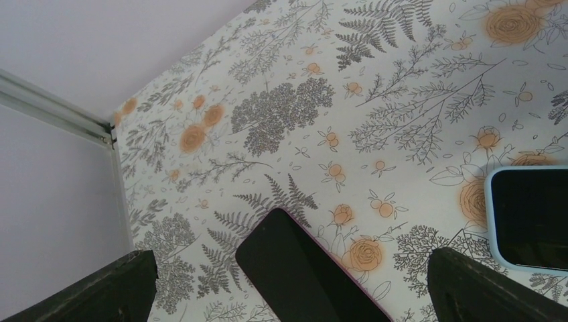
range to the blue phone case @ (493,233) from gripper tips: 194mm
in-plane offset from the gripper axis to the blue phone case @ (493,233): right 152mm and down 67mm
